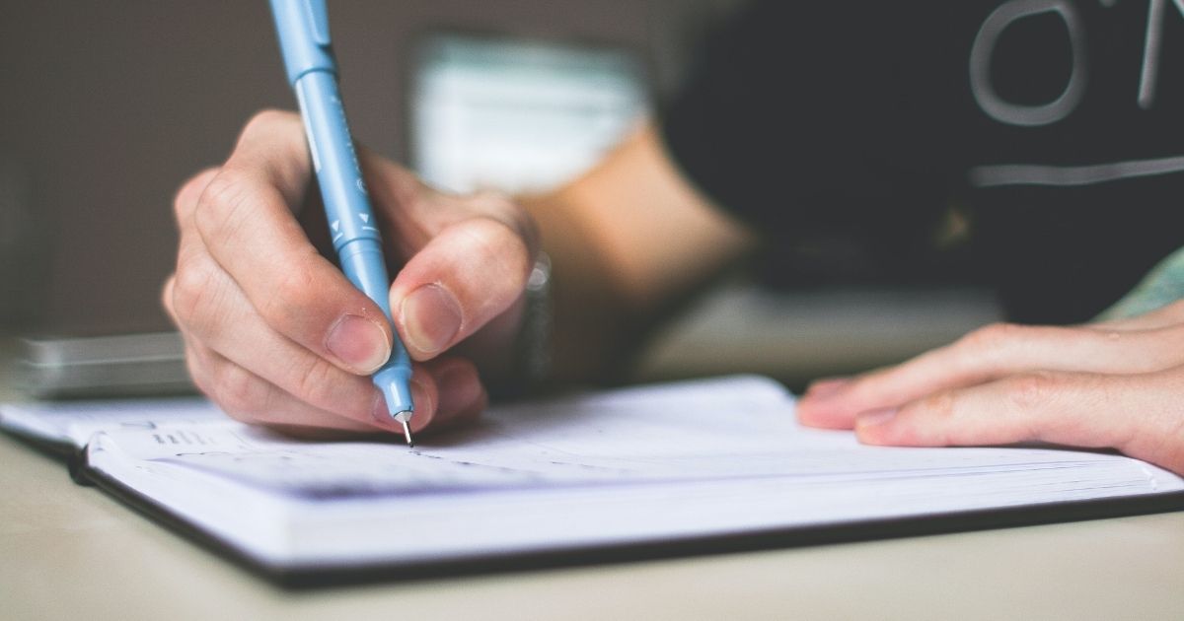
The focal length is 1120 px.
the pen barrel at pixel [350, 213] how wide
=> 1 cm.
